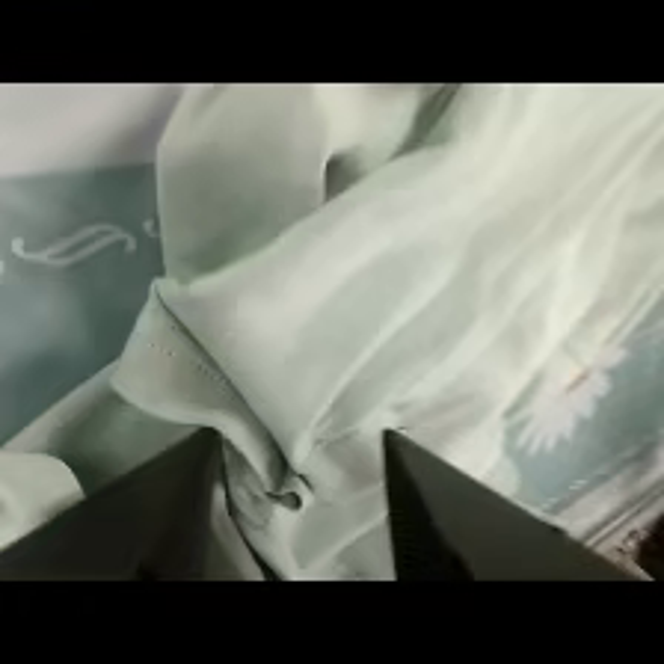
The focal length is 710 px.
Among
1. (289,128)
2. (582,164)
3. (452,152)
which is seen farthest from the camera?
(582,164)

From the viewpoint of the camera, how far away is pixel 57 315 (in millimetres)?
192

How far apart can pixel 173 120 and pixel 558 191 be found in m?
0.207

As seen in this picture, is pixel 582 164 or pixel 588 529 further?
pixel 588 529

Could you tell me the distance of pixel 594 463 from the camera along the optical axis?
50.6 centimetres

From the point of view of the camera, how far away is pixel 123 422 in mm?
220

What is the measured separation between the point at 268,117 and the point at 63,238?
68mm

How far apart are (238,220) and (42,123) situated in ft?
0.214

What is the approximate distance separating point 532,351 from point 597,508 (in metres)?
0.248

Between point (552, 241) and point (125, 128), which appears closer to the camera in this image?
point (125, 128)

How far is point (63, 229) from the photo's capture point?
183mm

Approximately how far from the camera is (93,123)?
17.6cm

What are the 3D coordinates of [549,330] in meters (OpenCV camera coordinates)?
(0.125, -0.007, 0.371)

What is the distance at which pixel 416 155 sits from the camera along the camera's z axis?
0.258 metres

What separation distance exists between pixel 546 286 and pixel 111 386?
230mm

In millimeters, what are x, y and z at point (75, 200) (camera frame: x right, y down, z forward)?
(-60, -37, 182)

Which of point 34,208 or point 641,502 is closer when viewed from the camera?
point 34,208

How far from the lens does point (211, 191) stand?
0.206 m

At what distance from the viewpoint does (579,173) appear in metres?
0.336

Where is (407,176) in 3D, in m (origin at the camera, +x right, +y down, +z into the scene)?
(0.035, -0.060, 0.256)

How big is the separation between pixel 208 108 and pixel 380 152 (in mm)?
72

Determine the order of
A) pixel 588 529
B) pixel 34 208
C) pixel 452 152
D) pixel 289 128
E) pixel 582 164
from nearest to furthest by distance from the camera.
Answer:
1. pixel 34 208
2. pixel 289 128
3. pixel 452 152
4. pixel 582 164
5. pixel 588 529

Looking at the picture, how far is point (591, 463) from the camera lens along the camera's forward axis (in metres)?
0.502
